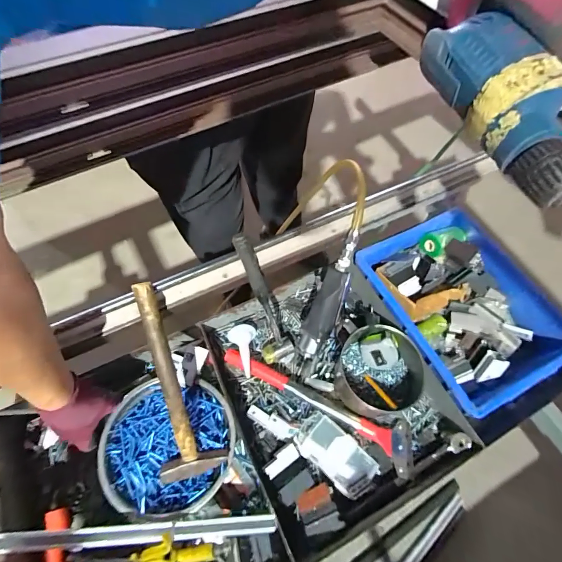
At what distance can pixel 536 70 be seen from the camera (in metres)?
0.246

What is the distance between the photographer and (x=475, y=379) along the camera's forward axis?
60.2cm

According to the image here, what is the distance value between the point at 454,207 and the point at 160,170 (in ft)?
2.022

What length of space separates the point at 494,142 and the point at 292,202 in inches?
30.84

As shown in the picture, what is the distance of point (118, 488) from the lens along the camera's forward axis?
512mm

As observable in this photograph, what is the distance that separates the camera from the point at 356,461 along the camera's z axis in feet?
1.874

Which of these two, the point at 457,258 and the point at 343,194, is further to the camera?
the point at 343,194

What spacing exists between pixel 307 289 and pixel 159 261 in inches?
32.16

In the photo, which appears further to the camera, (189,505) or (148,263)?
(148,263)

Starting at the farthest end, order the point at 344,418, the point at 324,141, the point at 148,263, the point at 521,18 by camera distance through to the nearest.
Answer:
1. the point at 324,141
2. the point at 148,263
3. the point at 344,418
4. the point at 521,18

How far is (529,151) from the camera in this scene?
24.2cm

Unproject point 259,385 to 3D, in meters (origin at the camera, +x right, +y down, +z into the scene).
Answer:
(-0.041, 0.198, 0.629)

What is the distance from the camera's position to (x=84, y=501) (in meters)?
0.559

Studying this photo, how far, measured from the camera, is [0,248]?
11.14 inches

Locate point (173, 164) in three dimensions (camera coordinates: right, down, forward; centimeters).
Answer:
(-18.3, -19.9, 56.7)

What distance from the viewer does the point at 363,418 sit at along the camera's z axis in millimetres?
593

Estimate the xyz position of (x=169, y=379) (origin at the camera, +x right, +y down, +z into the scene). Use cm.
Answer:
(-16.3, 14.4, 48.6)

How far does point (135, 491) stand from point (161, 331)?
0.843 ft

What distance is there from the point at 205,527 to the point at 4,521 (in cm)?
28.9

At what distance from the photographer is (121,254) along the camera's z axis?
4.324 ft

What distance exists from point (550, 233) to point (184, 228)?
1619 millimetres

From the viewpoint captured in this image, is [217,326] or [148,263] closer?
[217,326]

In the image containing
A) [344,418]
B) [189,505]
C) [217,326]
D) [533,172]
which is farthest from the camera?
[217,326]
